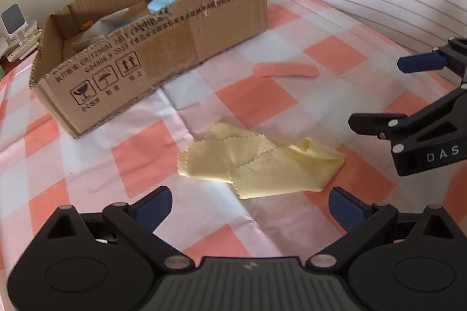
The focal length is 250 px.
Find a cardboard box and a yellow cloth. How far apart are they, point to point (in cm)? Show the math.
Cardboard box: at (87, 87), depth ≈ 18.1 cm
Yellow cloth: at (261, 165), depth ≈ 17.7 cm
Difference in the image plane ≈ 16.3 cm
Depth difference = 18.1 - 17.7 = 0.4 cm
Distance = sqrt(difference in the image plane^2 + depth difference^2) = sqrt(16.3^2 + 0.4^2) = 16.3 cm
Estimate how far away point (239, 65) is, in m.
0.258
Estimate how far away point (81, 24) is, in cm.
32.1
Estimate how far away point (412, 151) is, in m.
0.114
